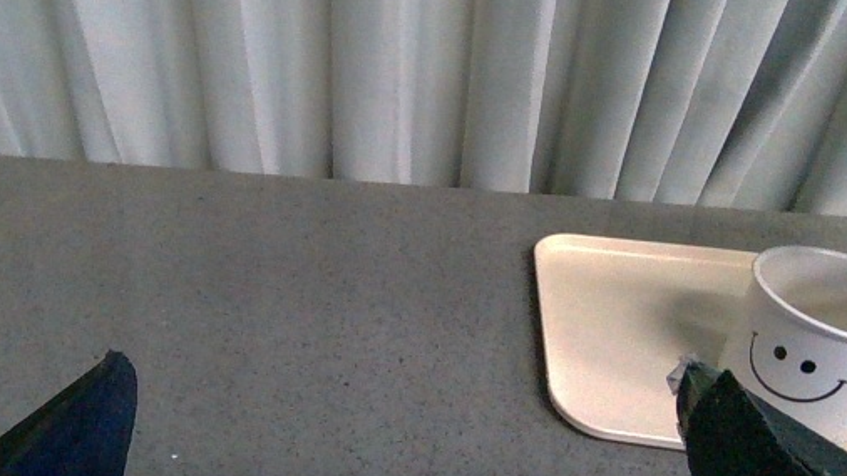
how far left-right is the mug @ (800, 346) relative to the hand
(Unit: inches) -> 9.3 inches right
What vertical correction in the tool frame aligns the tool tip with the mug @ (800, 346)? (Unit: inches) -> 6.2 inches down
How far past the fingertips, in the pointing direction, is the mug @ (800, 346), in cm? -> about 19.9 centimetres
